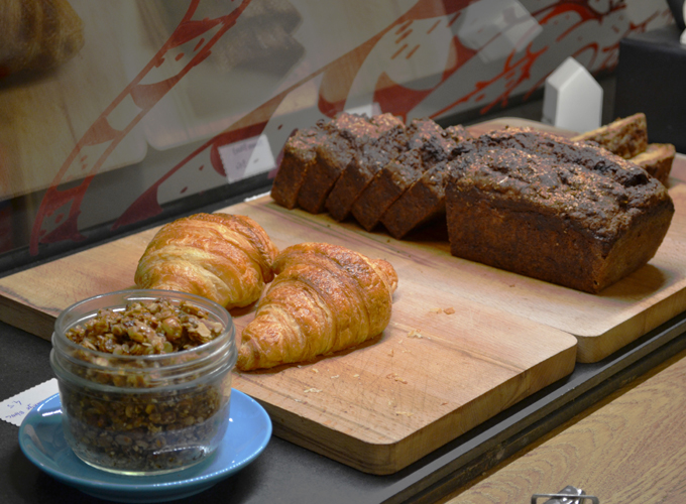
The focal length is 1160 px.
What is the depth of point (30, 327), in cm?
81.1
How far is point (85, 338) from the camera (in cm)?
63.2
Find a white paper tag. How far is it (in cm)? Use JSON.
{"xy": [246, 157], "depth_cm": 105.0}
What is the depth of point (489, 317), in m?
0.802
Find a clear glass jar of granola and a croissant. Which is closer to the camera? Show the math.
Clear glass jar of granola: at (143, 378), depth ≈ 61.1 cm
Croissant: at (318, 305), depth ≈ 74.8 cm
Comparison: 61.1 < 74.8
Answer: clear glass jar of granola
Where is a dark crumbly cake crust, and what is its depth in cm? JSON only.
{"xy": [553, 209], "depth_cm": 84.9}
